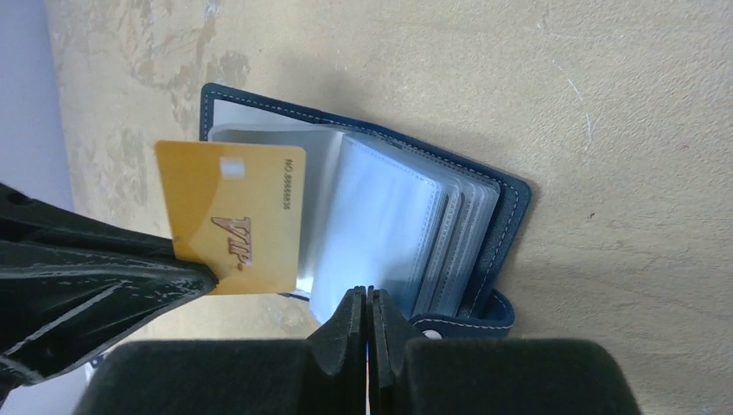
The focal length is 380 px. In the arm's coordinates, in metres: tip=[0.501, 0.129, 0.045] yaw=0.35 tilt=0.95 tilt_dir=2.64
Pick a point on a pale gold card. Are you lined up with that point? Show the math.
Pale gold card: pixel (232, 183)
Going straight down, the gripper lands at: (414, 287)
Gap right in the picture ≈ -0.045 m
Gap up in the picture ≈ 0.047 m
Picture right, in the arm's axes = (cos(yaw), sin(yaw)) = (cos(0.35), sin(0.35)) = (0.939, 0.343)
Picture up, in the arm's axes = (-sin(yaw), cos(yaw)) = (-0.343, 0.939)
Move = gap right × picture right + gap up × picture up = -0.045 × (0.939, 0.343) + 0.047 × (-0.343, 0.939) = (-0.058, 0.029) m
Goal = tip + move = (0.501, 0.129) + (-0.058, 0.029) = (0.443, 0.158) m
Distance to move = √((-0.058)² + 0.029²) = 0.065 m
Lined up (within 0.02 m)? 0.065 ≥ 0.02, so no
